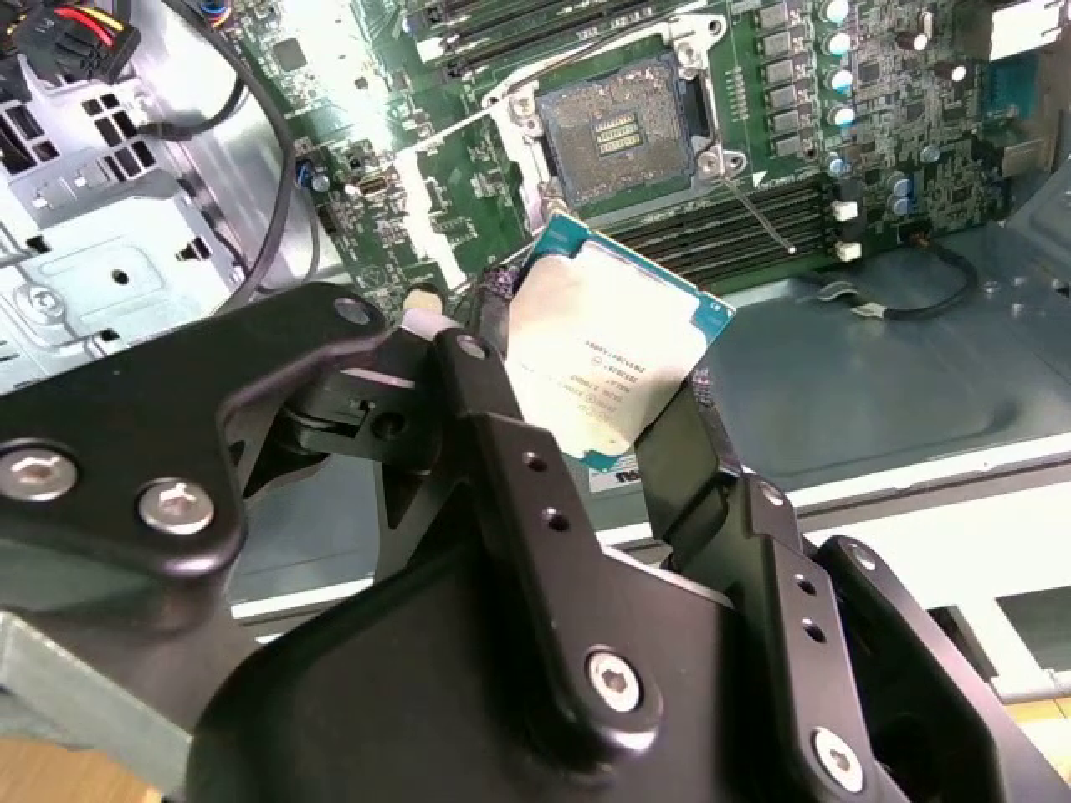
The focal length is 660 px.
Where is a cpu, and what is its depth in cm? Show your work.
Location: (614, 355)
Edge pixels: (512, 301), (673, 394)
Size in the image = √((673 - 512)² + (394 - 301)²) = 186 px
True size ≈ 4.3 cm
Distance = focal length · true size / size in the image = 660 · 4.3 / 186 = 15.3 cm
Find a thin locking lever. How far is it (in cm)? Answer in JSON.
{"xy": [768, 226], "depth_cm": 30.7}
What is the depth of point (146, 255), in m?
0.24
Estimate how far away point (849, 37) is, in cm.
26.0
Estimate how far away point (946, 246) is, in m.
0.30
